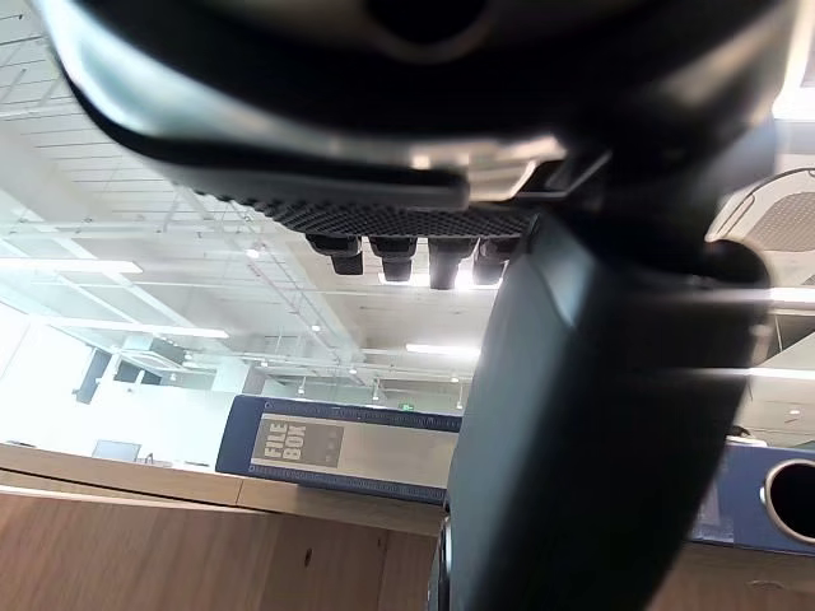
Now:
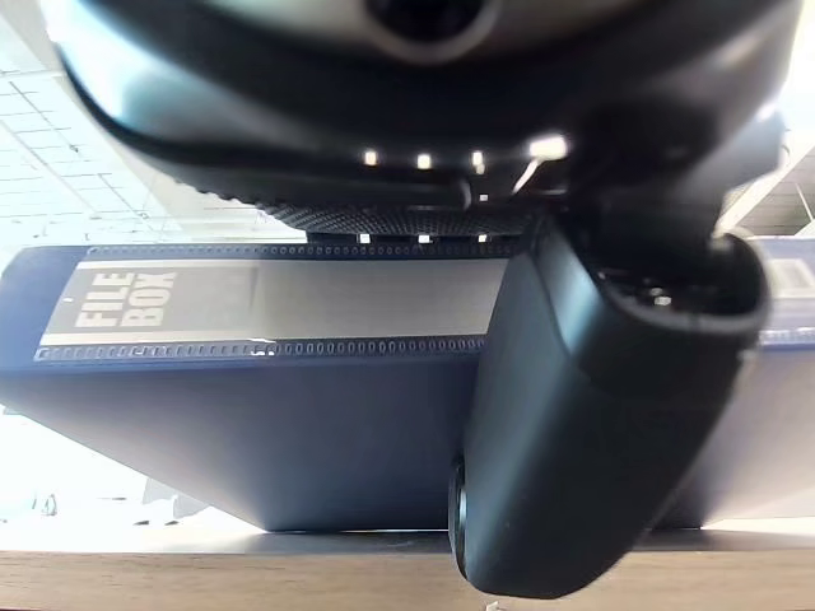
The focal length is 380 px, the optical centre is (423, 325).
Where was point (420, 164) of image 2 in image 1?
moved
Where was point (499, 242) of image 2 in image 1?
moved
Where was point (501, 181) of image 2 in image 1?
on the gripper
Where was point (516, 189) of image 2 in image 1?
on the gripper
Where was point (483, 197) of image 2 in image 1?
on the gripper
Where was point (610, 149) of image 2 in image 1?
on the gripper
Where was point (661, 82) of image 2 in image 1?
on the gripper
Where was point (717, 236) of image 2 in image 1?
on the gripper
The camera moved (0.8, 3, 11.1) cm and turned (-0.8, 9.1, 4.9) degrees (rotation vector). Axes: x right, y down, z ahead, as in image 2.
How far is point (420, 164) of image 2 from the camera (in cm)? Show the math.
Same point in image 1: it moved, so can't triangulate
Depth ≈ 4.8 cm
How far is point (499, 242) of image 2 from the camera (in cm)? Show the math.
Same point in image 1: it moved, so can't triangulate
Depth ≈ 7.6 cm
